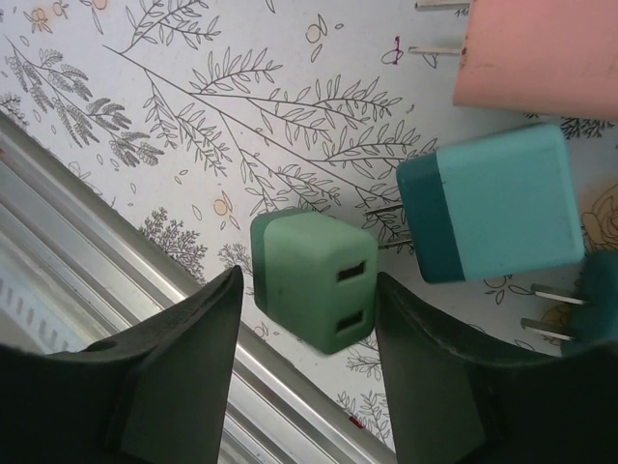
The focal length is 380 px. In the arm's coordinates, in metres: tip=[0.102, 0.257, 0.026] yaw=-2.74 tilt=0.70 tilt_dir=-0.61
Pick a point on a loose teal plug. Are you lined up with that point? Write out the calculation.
Loose teal plug: at (498, 202)
Spot straight below the gripper: (306, 279)
Error right in the picture ≈ 0.064 m
Error up in the picture ≈ 0.038 m
Picture right, in the arm's axes = (cos(yaw), sin(yaw)) = (cos(-2.74), sin(-2.74)) = (-0.920, -0.391)
Picture up, in the arm's axes = (-sin(yaw), cos(yaw)) = (0.391, -0.920)
Move = error right × picture right + error up × picture up = 0.064 × (-0.920, -0.391) + 0.038 × (0.391, -0.920) = (-0.044, -0.060) m
Goal = tip + move = (0.102, 0.257) + (-0.044, -0.060) = (0.058, 0.197) m
Length of the move = √((-0.044)² + (-0.060)²) = 0.074 m
Lined up (within 0.02 m)? 0.074 ≥ 0.02, so no
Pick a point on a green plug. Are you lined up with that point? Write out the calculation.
Green plug: at (314, 279)
Spot straight below the gripper: (306, 279)
Error right in the picture ≈ 0.014 m
Error up in the picture ≈ 0.013 m
Picture right, in the arm's axes = (cos(yaw), sin(yaw)) = (cos(-2.74), sin(-2.74)) = (-0.920, -0.391)
Picture up, in the arm's axes = (-sin(yaw), cos(yaw)) = (0.391, -0.920)
Move = error right × picture right + error up × picture up = 0.014 × (-0.920, -0.391) + 0.013 × (0.391, -0.920) = (-0.008, -0.017) m
Goal = tip + move = (0.102, 0.257) + (-0.008, -0.017) = (0.094, 0.240) m
Length of the move = √((-0.008)² + (-0.017)²) = 0.019 m
Lined up (within 0.02 m)? 0.019 < 0.02, so yes
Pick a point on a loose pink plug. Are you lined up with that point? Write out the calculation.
Loose pink plug: at (541, 54)
Spot straight below the gripper: (306, 279)
Error right in the picture ≈ 0.068 m
Error up in the picture ≈ 0.076 m
Picture right, in the arm's axes = (cos(yaw), sin(yaw)) = (cos(-2.74), sin(-2.74)) = (-0.920, -0.391)
Picture up, in the arm's axes = (-sin(yaw), cos(yaw)) = (0.391, -0.920)
Move = error right × picture right + error up × picture up = 0.068 × (-0.920, -0.391) + 0.076 × (0.391, -0.920) = (-0.033, -0.097) m
Goal = tip + move = (0.102, 0.257) + (-0.033, -0.097) = (0.069, 0.160) m
Length of the move = √((-0.033)² + (-0.097)²) = 0.102 m
Lined up (within 0.02 m)? 0.102 ≥ 0.02, so no
